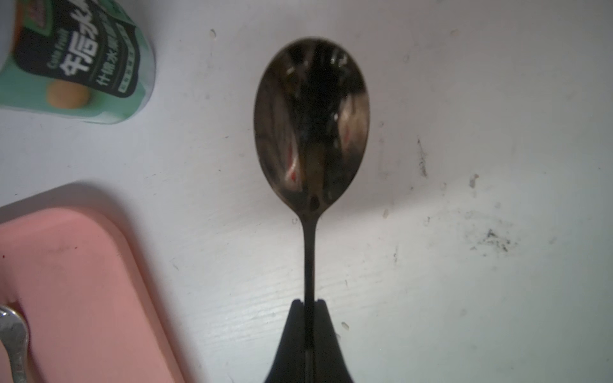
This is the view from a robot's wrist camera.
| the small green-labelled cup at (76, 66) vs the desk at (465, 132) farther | the desk |
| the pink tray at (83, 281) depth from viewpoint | 14.3 cm |
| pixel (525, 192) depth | 12.8 cm |
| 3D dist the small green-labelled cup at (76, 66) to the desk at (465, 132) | 19.0 cm |
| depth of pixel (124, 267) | 12.9 cm |
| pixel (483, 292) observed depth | 13.7 cm |
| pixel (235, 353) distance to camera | 14.9 cm |
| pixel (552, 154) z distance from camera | 12.5 cm |
